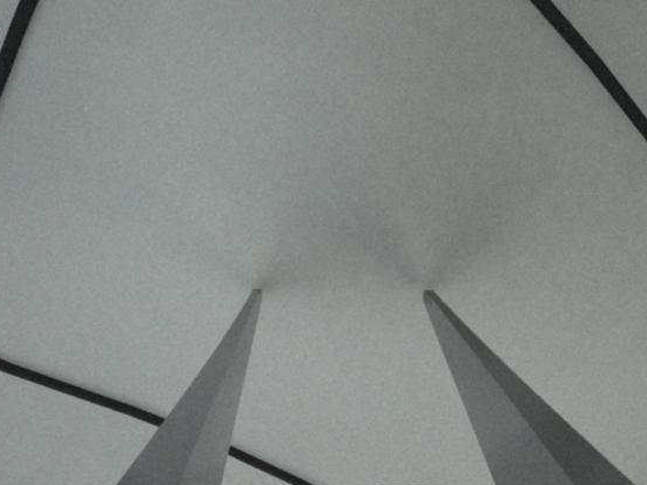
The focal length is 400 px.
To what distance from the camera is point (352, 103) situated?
13.5 cm

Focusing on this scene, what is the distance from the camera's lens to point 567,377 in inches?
7.04

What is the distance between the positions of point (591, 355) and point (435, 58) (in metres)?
0.144

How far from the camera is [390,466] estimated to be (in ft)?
0.639

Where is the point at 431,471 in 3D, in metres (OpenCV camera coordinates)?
(0.054, 0.114, 0.197)

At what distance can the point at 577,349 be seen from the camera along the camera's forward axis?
6.83 inches

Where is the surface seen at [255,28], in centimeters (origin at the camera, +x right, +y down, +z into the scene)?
(-2.1, -6.7, 12.6)

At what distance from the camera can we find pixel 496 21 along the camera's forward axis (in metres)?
0.127

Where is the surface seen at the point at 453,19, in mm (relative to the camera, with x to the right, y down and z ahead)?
(41, -71, 127)

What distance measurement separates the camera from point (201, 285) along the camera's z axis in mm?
157

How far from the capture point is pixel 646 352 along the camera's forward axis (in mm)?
175

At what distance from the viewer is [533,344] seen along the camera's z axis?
17.2 cm

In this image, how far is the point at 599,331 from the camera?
0.171 m
